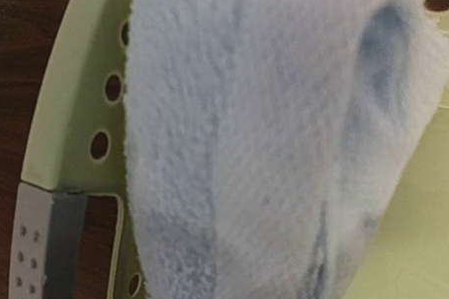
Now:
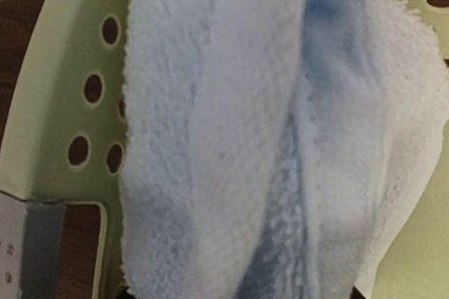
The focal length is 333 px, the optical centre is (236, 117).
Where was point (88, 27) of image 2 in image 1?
[109, 30]
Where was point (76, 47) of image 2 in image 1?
[98, 49]
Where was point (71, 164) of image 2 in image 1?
[93, 158]
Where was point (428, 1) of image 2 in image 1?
[424, 6]
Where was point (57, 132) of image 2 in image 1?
[81, 127]
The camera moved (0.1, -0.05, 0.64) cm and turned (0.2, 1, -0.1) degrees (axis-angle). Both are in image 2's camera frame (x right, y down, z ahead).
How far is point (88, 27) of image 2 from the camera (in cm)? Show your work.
In image 1: (109, 30)
Lens distortion: too large to triangulate
Depth by eye ≈ 6.6 cm
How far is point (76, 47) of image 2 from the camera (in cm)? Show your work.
In image 1: (98, 49)
Lens distortion: too large to triangulate
Depth by eye ≈ 6.4 cm
